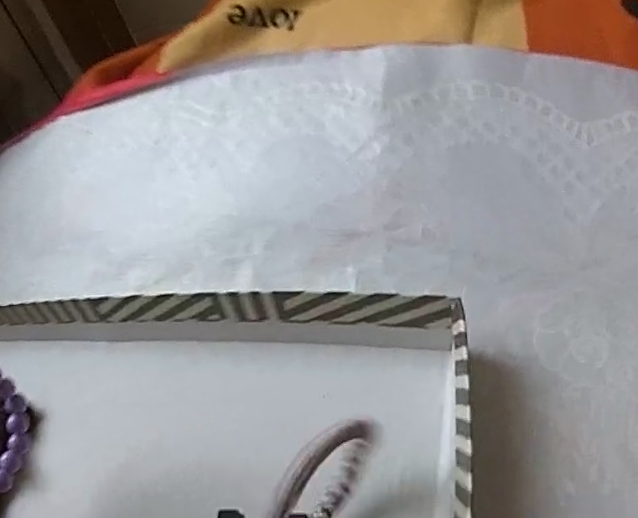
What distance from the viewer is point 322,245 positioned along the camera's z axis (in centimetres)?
26.4

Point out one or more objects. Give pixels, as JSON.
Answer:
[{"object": "pink hair tie", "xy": [319, 461]}]

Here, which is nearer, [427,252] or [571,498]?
[571,498]

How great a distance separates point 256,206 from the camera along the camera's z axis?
0.285m

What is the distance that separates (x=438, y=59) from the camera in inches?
11.22

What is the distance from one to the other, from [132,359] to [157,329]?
0.073ft

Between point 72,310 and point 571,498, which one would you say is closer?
point 571,498

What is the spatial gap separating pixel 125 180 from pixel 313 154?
131 millimetres

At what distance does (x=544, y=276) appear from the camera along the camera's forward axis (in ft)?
0.763

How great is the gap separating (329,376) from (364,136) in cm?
13.4

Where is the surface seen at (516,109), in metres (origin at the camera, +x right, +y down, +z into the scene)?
(0.108, -0.087, 0.262)

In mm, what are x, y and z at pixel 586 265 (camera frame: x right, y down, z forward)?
(131, -4, 229)

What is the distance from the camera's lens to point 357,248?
258mm

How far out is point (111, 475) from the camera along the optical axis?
0.210 meters

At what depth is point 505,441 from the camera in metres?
0.195

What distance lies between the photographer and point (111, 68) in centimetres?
39.5

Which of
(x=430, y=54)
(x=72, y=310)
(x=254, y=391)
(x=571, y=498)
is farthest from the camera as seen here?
(x=430, y=54)

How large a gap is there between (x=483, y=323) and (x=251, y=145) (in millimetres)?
167
